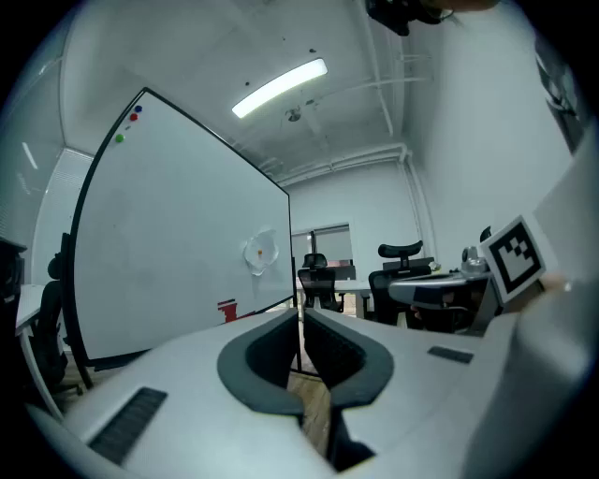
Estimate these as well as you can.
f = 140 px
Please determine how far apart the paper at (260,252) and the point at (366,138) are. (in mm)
2953 mm
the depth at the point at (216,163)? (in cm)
56.6 cm
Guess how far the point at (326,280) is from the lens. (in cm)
175.4 cm
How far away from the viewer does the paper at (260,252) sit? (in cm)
81.5 cm
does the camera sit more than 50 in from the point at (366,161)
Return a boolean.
true
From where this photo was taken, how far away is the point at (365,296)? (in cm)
133.7 cm
